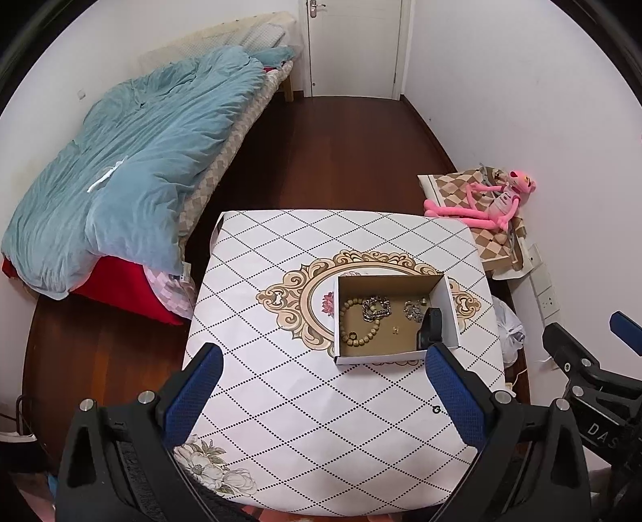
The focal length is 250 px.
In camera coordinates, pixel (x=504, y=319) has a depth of 65 cm.
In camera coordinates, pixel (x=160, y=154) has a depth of 47 cm.
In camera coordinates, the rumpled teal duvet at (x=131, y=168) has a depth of 41 cm.
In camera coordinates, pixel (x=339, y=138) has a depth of 152 cm.
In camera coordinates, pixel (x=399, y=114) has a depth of 180 cm.
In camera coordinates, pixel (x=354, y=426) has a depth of 30 cm.
